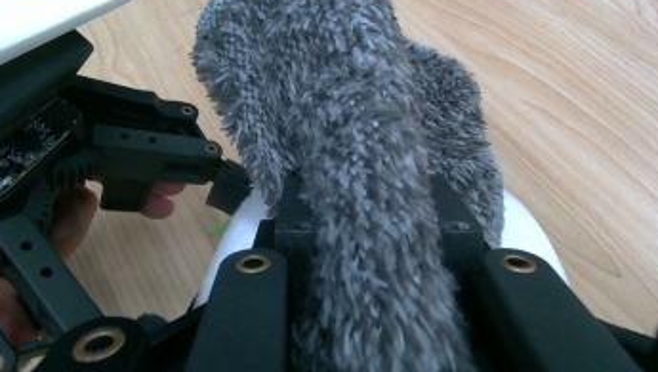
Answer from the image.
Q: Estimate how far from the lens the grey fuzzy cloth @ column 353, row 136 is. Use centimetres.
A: 8.5
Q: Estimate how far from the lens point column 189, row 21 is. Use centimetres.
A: 32.4
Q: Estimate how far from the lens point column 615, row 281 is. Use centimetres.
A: 21.2
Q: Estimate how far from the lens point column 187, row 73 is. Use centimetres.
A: 29.9
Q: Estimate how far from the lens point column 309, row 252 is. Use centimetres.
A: 7.9
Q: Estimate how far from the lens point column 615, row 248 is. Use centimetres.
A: 21.9
